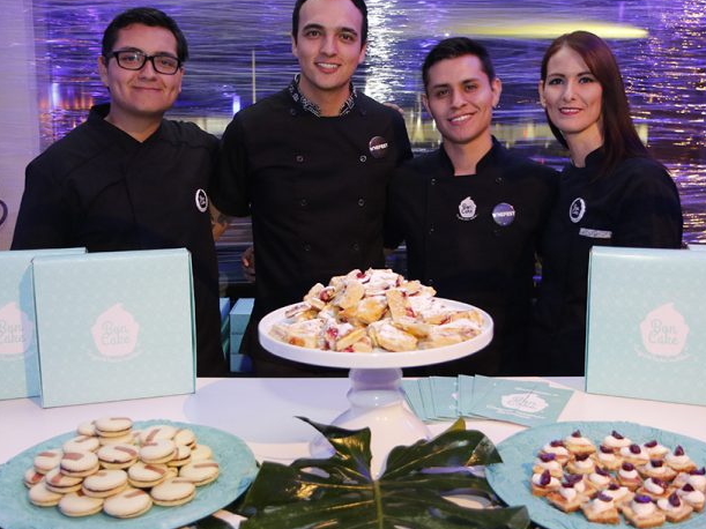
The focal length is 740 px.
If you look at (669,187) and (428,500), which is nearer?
(428,500)

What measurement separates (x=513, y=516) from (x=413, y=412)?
1.45ft

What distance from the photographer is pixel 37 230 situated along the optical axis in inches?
85.2

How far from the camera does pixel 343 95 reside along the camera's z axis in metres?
2.46

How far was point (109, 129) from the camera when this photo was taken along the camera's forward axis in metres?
2.25

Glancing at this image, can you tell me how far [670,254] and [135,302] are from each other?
3.54ft

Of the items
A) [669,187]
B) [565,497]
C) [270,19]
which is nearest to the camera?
[565,497]

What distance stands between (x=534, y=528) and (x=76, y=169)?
67.1 inches

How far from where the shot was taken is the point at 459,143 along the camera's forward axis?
2.31m

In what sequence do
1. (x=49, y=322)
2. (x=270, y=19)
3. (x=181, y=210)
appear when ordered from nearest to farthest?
1. (x=49, y=322)
2. (x=181, y=210)
3. (x=270, y=19)

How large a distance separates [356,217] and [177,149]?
0.61 m

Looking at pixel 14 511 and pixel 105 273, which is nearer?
pixel 14 511

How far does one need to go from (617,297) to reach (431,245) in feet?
2.89

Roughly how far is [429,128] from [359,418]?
235cm

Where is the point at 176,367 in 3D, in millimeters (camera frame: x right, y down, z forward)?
(-366, 214, 1548)

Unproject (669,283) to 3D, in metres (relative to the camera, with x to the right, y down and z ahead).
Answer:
(0.63, 0.04, 1.47)

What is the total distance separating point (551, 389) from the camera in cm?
154

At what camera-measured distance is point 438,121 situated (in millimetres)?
2338

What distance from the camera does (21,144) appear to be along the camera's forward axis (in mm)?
3312

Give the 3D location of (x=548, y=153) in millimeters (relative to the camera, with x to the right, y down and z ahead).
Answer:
(889, -507, 3355)

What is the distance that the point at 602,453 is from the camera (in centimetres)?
115

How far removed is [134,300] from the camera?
1.51 meters

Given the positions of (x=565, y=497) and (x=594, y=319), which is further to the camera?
(x=594, y=319)
